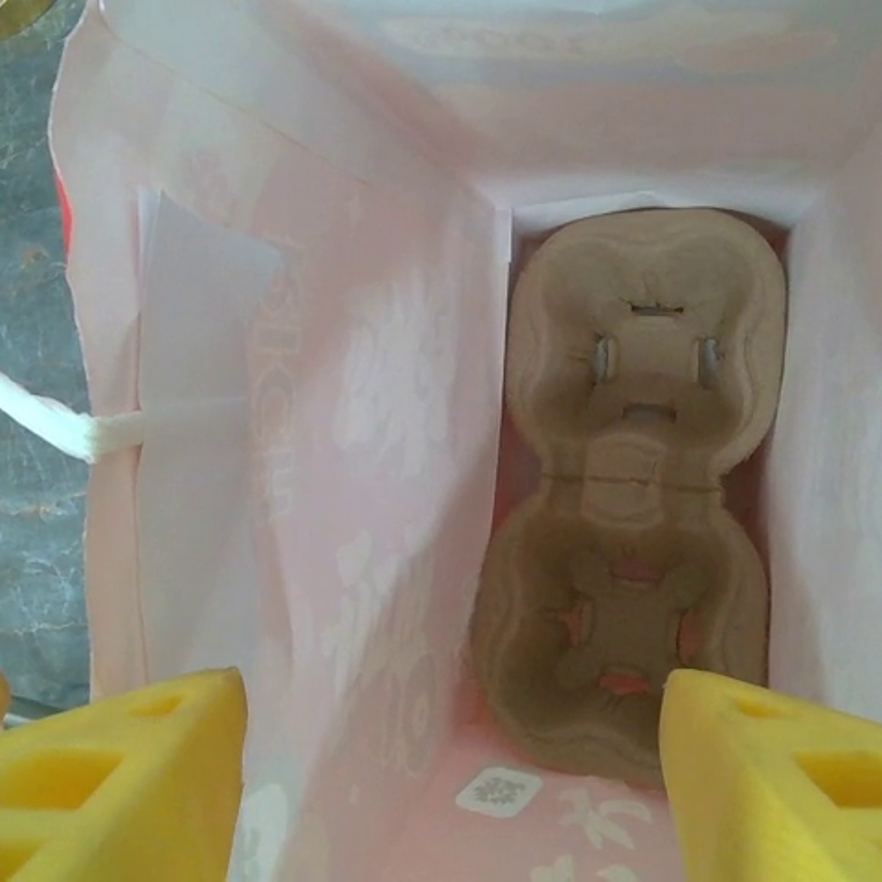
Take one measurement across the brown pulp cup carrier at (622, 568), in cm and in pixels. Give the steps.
Actual size ≈ 20.4 cm
Edge pixels: (611, 778), (643, 213)
Apparent size = √((643 − 611)² + (778 − 213)²) = 566 px
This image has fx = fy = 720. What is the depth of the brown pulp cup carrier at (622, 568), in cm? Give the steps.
Depth = focal length × actual size / apparent size = 720 × 20.4 / 566 = 26.0 cm
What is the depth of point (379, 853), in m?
0.211
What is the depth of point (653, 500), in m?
0.266
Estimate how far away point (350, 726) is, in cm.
19.4
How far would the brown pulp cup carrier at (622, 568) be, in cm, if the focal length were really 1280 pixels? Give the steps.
Depth = focal length × actual size / apparent size = 1280 × 20.4 / 566 = 46.1 cm
